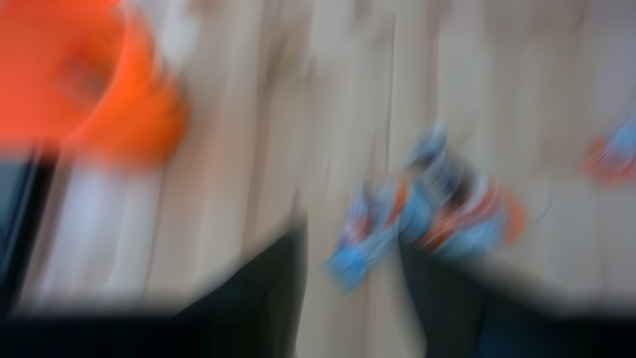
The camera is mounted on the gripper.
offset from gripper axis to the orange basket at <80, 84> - Left by 237mm, then up by 40mm
